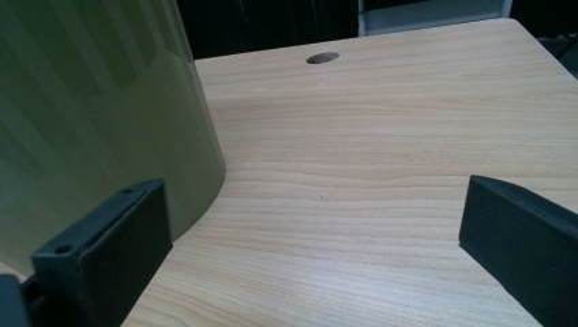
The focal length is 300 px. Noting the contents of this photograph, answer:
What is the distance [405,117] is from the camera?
0.845 feet

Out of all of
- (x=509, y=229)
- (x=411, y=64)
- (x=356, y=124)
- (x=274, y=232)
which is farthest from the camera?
(x=411, y=64)

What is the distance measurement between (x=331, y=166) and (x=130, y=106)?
0.456 ft

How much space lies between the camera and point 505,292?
0.127 metres

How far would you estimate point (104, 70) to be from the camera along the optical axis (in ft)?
0.442

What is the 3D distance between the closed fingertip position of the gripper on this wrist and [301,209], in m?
0.086

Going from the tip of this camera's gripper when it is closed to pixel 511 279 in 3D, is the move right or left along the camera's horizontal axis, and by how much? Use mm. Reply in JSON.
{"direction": "right", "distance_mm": 47}

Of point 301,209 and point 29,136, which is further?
point 301,209

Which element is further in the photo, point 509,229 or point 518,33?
point 518,33

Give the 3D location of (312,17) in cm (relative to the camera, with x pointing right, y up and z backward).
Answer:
(17.3, 103.3, -208.1)

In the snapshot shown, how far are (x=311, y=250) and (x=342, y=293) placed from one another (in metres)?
0.031

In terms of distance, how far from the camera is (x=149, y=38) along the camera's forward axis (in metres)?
0.151

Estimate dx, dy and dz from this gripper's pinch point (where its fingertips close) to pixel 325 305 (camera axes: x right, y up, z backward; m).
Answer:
(0.009, -0.061, -0.028)

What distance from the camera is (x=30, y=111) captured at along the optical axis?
12.1 centimetres

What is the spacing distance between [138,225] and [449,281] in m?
0.134

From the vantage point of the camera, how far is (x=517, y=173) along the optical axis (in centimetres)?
18.0

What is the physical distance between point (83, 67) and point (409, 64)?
1.076 feet

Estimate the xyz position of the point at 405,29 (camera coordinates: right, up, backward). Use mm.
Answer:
(724, 830, -1821)

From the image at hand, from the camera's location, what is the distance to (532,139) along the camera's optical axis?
0.201 m

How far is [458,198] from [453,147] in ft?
0.172

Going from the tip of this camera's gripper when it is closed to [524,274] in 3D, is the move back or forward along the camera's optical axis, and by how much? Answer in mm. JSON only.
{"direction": "back", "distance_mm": 42}

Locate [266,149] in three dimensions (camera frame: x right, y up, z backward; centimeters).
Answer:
(-1.9, 1.3, -26.4)

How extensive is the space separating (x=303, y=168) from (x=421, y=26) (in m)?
1.935

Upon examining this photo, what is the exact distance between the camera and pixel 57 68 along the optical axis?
0.122 m

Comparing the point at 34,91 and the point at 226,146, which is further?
the point at 226,146

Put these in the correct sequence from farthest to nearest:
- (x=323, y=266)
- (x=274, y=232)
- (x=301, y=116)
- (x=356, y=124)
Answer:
1. (x=301, y=116)
2. (x=356, y=124)
3. (x=274, y=232)
4. (x=323, y=266)

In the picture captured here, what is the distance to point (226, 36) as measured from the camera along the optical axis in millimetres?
1611
